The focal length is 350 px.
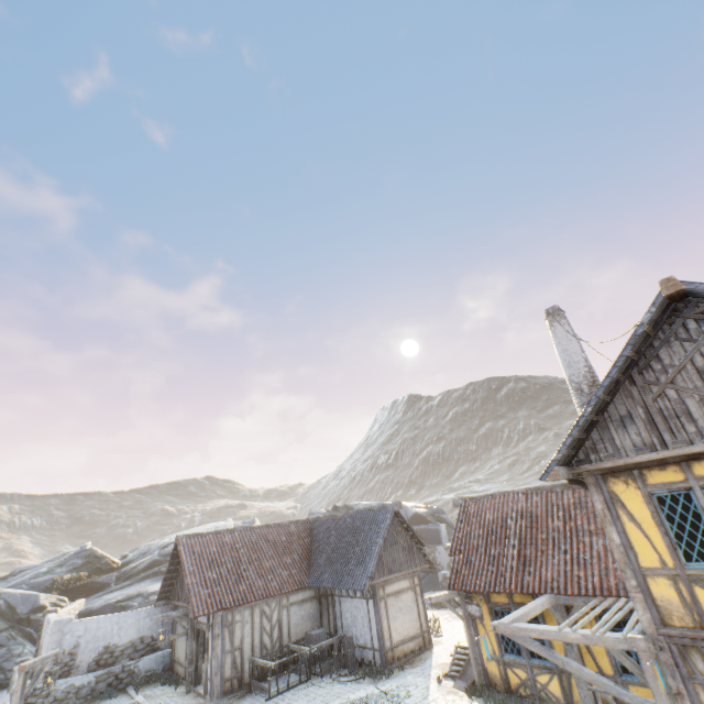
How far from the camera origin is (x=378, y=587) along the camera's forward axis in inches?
606

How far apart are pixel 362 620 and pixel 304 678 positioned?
119 inches

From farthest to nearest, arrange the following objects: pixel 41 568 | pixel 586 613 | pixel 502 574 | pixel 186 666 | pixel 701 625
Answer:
pixel 41 568, pixel 186 666, pixel 502 574, pixel 586 613, pixel 701 625

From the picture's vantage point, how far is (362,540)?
55.9 feet

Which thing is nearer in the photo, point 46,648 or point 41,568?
point 46,648

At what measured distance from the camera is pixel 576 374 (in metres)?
12.7

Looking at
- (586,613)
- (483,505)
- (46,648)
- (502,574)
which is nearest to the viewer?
(586,613)

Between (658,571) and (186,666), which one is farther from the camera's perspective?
(186,666)

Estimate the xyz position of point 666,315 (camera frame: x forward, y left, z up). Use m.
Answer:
(7.11, -6.34, 0.74)

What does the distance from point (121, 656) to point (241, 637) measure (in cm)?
720

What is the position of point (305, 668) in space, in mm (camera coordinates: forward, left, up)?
(14570, 1935, -13091)

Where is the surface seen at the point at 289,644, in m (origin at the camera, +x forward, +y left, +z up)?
(15.47, 2.73, -12.83)

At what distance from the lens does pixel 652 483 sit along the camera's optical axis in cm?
701

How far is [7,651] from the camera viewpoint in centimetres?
1995

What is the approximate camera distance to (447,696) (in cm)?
1159

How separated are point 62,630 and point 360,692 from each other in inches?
561

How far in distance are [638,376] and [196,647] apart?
19642mm

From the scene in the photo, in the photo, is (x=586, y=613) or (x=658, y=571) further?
(x=586, y=613)

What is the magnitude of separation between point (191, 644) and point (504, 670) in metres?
12.9

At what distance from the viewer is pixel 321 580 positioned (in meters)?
17.0

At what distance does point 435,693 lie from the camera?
1191 cm

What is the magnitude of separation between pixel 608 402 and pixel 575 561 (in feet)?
19.8

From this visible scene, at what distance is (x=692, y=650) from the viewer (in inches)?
245
